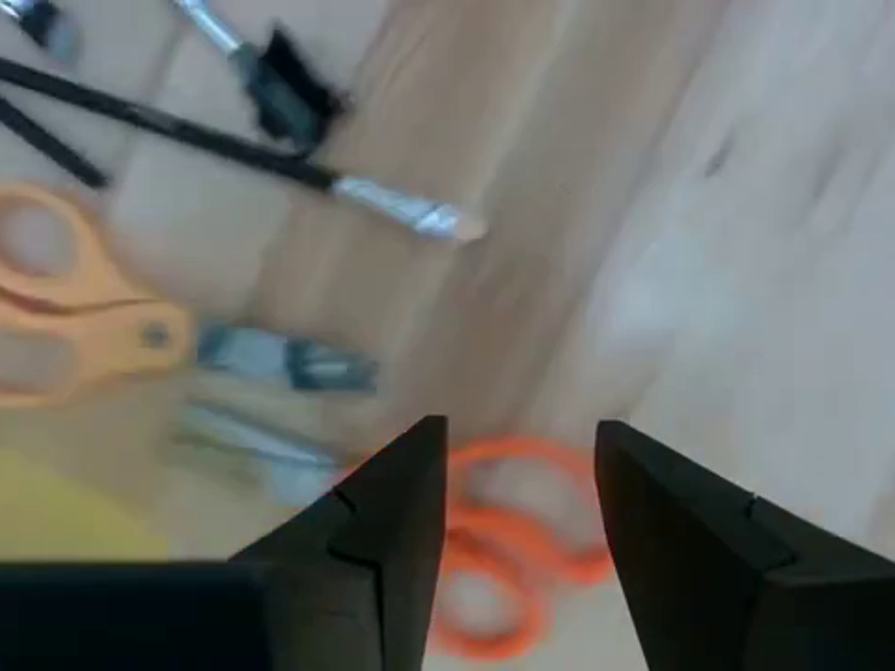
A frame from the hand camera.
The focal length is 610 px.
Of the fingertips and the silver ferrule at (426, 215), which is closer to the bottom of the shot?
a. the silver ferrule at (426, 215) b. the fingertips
b.
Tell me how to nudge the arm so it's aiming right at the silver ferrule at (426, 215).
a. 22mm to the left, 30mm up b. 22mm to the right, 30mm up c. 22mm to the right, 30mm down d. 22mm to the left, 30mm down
a.
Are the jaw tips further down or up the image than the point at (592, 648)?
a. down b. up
b.
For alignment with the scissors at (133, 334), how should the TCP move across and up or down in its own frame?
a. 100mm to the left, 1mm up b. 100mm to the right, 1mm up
a.
